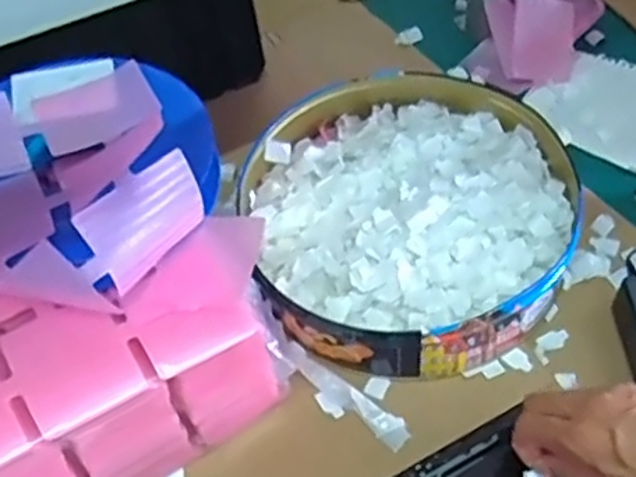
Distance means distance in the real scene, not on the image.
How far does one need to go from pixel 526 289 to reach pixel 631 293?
0.09 m

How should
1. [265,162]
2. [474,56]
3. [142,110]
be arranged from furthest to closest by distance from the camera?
[474,56]
[265,162]
[142,110]

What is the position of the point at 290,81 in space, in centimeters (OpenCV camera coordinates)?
(-2.9, -18.1, 93.9)

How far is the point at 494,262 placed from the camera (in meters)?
0.67

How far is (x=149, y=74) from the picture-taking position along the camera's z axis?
663mm

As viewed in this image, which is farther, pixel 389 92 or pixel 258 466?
pixel 389 92

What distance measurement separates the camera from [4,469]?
53.9 cm

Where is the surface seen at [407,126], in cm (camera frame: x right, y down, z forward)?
(9.1, -11.1, 78.6)

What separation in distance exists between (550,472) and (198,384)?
0.861 ft

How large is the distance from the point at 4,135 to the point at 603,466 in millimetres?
488

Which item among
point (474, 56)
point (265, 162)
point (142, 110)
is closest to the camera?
point (142, 110)

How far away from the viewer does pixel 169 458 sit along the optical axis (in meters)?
0.63

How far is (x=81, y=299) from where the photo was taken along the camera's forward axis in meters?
0.58

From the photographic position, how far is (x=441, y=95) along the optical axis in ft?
2.61

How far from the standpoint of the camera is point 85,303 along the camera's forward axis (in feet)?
1.90

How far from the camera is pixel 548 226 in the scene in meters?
0.70

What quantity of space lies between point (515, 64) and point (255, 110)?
294 millimetres

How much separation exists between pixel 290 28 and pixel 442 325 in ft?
1.45

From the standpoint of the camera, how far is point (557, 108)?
0.86 metres

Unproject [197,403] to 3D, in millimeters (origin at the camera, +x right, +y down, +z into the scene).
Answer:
(-90, 126, 611)

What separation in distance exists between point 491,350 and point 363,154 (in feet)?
0.77

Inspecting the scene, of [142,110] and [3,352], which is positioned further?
[142,110]

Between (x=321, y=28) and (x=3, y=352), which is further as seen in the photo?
(x=321, y=28)
